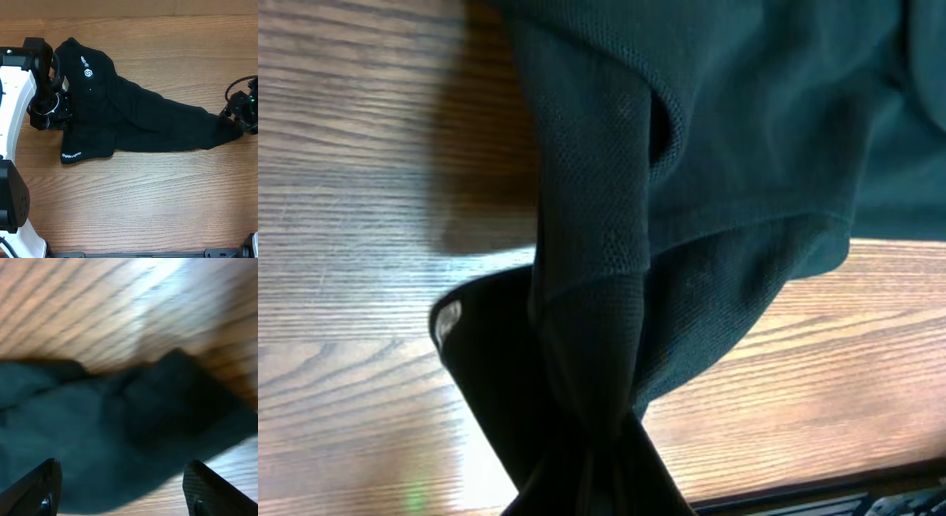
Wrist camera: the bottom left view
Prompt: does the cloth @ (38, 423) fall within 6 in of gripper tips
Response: yes

